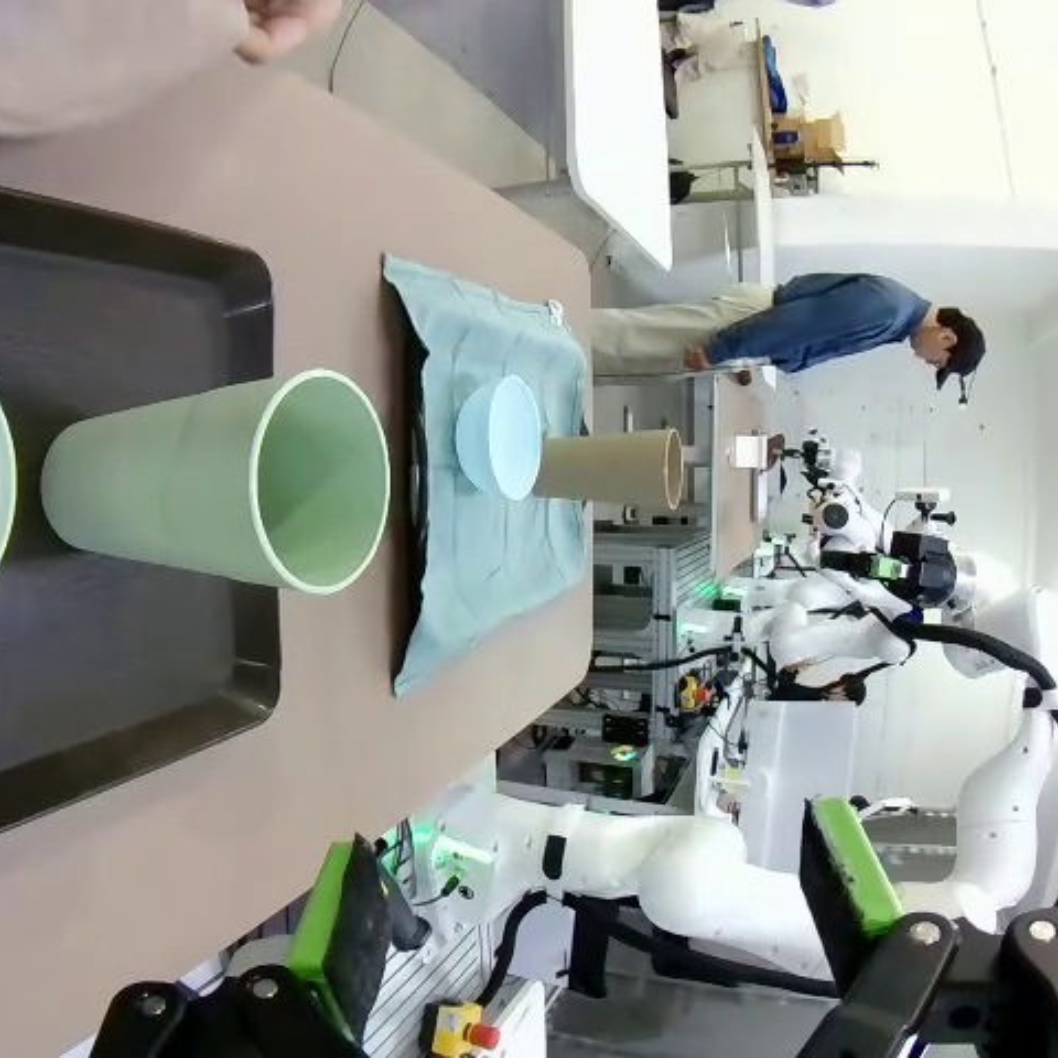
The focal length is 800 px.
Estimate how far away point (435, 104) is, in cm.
257.0
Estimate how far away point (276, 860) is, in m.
0.591
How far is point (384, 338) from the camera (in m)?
0.722
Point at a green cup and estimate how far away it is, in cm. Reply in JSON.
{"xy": [223, 474], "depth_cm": 28.9}
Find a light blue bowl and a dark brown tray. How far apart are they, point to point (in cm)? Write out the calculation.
Light blue bowl: at (501, 419), depth: about 75.5 cm
Dark brown tray: at (91, 671), depth: about 40.4 cm
Difference in the image plane: about 29.1 cm
Depth difference = 75.5 - 40.4 = 35.1 cm
Total distance = sqrt(difference in the image plane^2 + depth difference^2) = sqrt(29.1^2 + 35.1^2) = 45.6 cm
